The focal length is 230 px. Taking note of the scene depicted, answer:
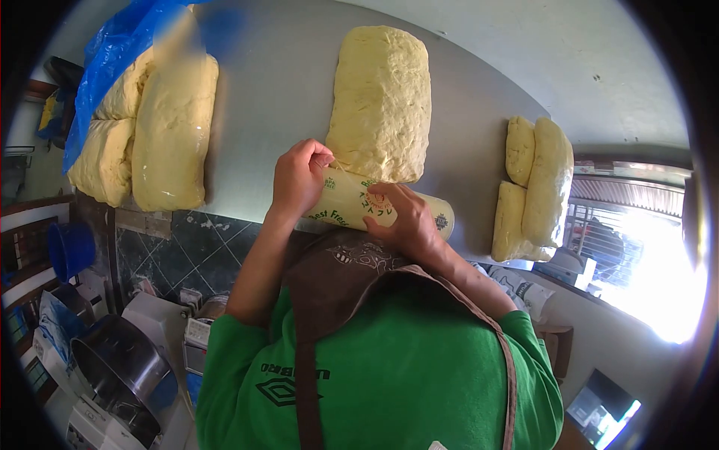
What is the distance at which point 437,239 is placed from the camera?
32.8 cm

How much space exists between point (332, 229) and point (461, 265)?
26.7 centimetres

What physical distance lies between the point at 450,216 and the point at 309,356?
0.358 meters

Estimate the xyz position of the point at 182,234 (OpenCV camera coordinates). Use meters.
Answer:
(-1.065, 0.038, 1.184)

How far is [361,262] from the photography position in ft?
1.013

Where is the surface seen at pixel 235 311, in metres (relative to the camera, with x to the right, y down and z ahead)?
(-0.179, 0.129, 0.313)

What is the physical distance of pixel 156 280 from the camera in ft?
3.878

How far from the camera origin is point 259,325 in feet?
1.028

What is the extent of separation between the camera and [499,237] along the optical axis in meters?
0.515

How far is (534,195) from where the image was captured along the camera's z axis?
0.440m

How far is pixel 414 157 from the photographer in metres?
0.406

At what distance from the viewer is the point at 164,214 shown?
3.697ft

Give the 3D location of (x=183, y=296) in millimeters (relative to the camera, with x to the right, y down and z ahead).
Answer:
(-1094, 444, 1185)

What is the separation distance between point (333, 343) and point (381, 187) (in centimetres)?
23.2

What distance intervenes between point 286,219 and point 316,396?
232mm

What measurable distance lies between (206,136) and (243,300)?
316 millimetres

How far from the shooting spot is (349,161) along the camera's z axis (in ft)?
1.310
